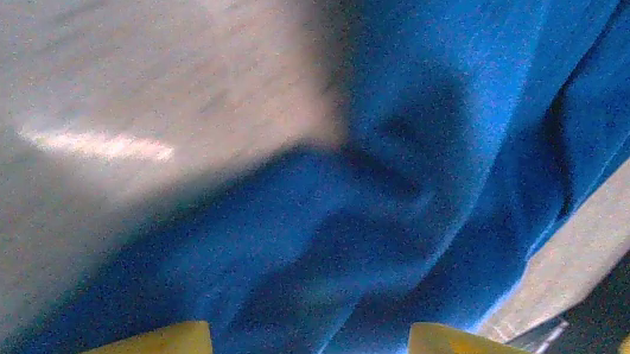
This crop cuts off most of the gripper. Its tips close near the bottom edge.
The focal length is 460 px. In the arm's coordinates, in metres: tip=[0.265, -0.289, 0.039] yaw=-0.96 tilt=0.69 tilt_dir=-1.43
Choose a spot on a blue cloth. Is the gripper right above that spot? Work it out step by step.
Blue cloth: at (504, 103)
Going straight down, the gripper lands at: (250, 268)
Error right in the image ≈ 0.069 m
Error up in the image ≈ 0.022 m
Image right, in the arm's axes = (cos(yaw), sin(yaw)) = (cos(-0.96), sin(-0.96)) = (0.574, -0.819)
Image up, in the arm's axes = (-sin(yaw), cos(yaw)) = (0.819, 0.574)
Move = error right × image right + error up × image up = 0.069 × (0.574, -0.819) + 0.022 × (0.819, 0.574) = (0.058, -0.044) m
New position = tip + move = (0.265, -0.289) + (0.058, -0.044) = (0.323, -0.333) m
Length of the move = √(0.058² + (-0.044)²) = 0.073 m
Lined up (within 0.02 m)? 0.073 ≥ 0.02, so no
